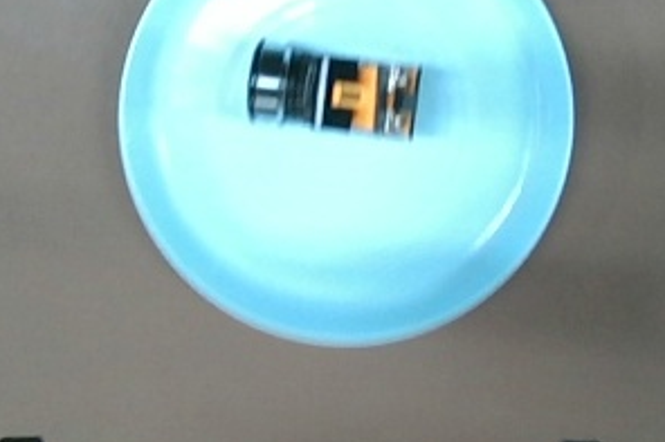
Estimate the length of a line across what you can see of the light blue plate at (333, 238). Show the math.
Actual span ≈ 18.5 cm
Edge pixels: (120, 117), (571, 117)
Apparent span = 571 - 120 = 451 px
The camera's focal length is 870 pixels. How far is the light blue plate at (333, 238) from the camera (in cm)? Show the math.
Depth = focal length * actual span / apparent span = 870 * 18.5 / 451 = 35.7 cm
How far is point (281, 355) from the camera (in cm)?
38.9
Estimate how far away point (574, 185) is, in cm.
37.4
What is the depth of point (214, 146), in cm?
36.9
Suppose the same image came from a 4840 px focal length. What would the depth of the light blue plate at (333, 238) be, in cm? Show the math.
Depth = focal length * actual span / apparent span = 4840 * 18.5 / 451 = 198.5 cm
